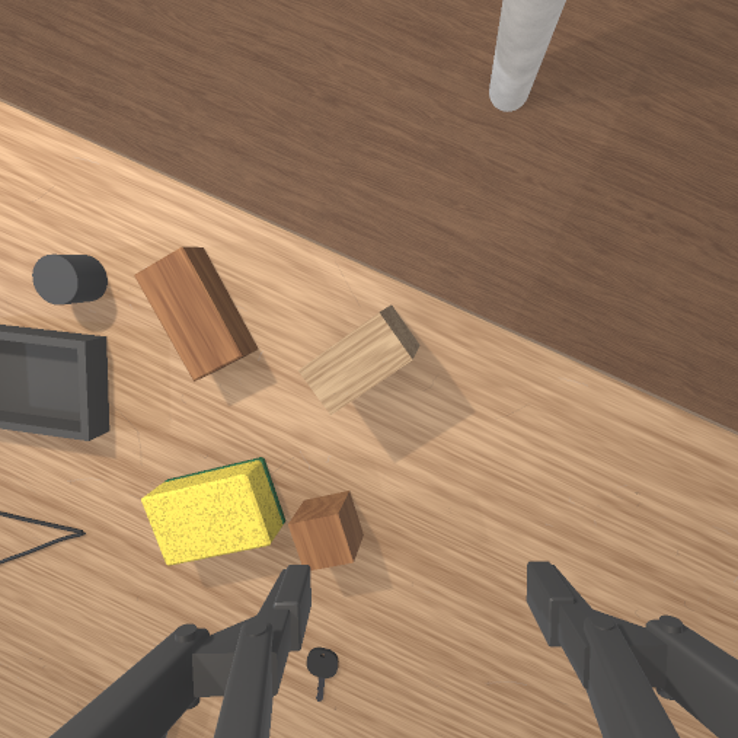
### Fingertips to the key: how far?
(A) 0.649 m
(B) 0.353 m
(C) 0.192 m
(D) 0.104 m
B

### How deep is the block seen at 195,310 relative to the fingertips, in the gripper's pointing direction?
(A) 0.142 m
(B) 0.222 m
(C) 0.091 m
(D) 0.058 m
B

### left/right + up/down from the tool axis to the tray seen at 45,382
(A) left by 0.279 m, up by 0.021 m
(B) left by 0.279 m, down by 0.021 m
(C) right by 0.279 m, down by 0.021 m
(D) right by 0.279 m, up by 0.021 m
A

### Tell me how far the end effector's fingertips are from the cube seen at 326,530.
(A) 0.109 m
(B) 0.236 m
B

